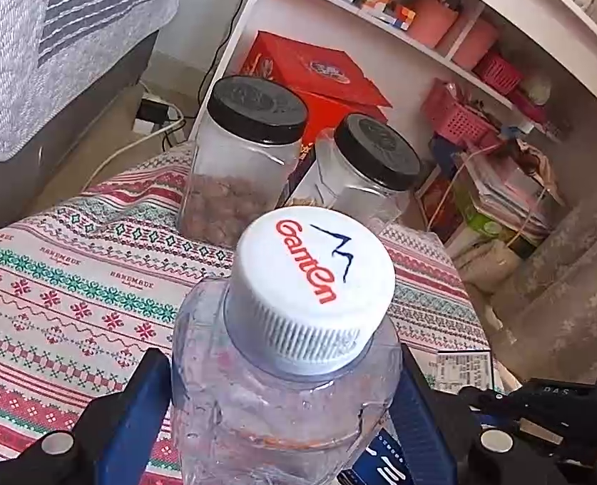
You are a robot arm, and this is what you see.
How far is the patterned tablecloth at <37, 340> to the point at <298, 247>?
about 29.5 cm
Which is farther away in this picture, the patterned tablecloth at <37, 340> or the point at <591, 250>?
the point at <591, 250>
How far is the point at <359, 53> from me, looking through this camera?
about 118.3 cm
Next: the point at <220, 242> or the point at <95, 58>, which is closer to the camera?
the point at <220, 242>
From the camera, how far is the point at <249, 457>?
about 9.7 cm
